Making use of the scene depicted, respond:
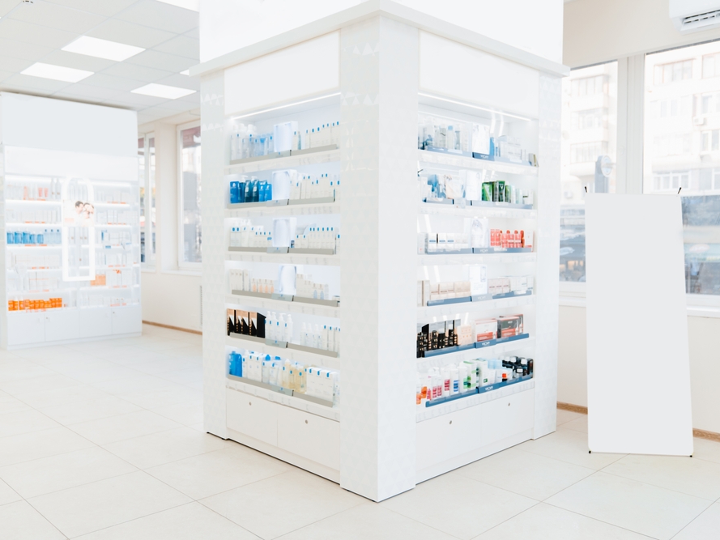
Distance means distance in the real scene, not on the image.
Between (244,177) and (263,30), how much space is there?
99cm

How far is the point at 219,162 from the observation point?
4244 millimetres

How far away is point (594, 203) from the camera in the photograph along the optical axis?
407 centimetres

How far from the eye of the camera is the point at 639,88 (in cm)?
493

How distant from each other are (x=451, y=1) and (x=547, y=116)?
119 cm

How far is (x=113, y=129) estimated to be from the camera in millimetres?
8672

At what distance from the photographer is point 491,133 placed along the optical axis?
4.32 meters

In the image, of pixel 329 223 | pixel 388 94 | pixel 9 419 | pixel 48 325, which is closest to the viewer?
pixel 388 94

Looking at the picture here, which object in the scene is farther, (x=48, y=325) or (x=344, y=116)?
(x=48, y=325)

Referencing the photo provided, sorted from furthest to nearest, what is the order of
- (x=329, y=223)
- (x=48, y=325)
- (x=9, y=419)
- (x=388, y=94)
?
(x=48, y=325)
(x=9, y=419)
(x=329, y=223)
(x=388, y=94)

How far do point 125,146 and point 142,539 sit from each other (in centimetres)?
708

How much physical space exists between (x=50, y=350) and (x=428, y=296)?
6228 millimetres

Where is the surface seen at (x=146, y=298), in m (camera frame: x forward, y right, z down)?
(10.28, -3.63, 0.48)

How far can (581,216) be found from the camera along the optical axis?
538cm

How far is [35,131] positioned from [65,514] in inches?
251

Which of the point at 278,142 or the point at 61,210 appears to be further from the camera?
the point at 61,210

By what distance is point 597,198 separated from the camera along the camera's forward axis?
160 inches

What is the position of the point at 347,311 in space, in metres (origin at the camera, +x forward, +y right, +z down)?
(3.41, -0.07, 0.23)

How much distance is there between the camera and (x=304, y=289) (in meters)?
3.75

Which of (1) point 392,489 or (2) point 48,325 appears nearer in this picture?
(1) point 392,489

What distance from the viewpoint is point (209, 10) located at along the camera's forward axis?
14.0 feet

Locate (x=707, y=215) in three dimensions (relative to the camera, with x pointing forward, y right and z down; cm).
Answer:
(461, 269, -42)

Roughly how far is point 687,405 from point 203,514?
10.0ft
